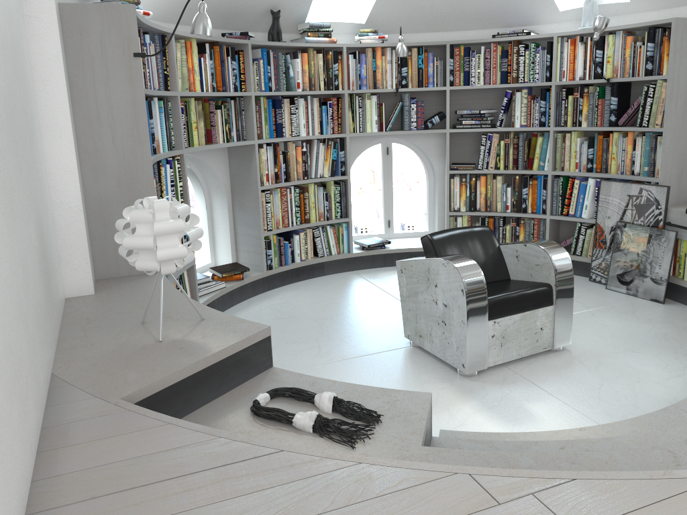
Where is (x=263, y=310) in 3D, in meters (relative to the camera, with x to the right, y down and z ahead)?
(-0.62, 0.55, 4.63)

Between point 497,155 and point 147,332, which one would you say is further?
point 497,155

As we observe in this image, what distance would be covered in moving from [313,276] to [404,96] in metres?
1.84

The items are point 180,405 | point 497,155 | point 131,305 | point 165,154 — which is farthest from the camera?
point 497,155

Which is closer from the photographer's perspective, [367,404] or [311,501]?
[311,501]

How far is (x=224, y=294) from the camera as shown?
4.62 m

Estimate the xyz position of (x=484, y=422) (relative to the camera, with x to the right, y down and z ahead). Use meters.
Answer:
(0.69, 0.89, 2.90)

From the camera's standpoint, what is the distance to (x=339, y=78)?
17.2ft

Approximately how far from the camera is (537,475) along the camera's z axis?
136cm

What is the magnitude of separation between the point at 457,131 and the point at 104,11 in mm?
3370

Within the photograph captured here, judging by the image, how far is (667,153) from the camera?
444 cm

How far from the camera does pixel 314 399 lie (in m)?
2.05

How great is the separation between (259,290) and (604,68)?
132 inches

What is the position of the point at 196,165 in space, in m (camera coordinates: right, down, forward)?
(-1.22, -0.61, 4.94)

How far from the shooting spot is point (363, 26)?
5.44 meters

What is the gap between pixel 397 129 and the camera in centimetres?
575

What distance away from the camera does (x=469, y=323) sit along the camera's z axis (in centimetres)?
328

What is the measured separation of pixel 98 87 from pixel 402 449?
7.44 ft

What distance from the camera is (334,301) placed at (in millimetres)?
4771

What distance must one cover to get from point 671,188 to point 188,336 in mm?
3893

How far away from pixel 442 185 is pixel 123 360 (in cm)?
432

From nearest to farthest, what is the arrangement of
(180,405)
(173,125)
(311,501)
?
1. (311,501)
2. (180,405)
3. (173,125)

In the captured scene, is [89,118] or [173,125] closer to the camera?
[89,118]
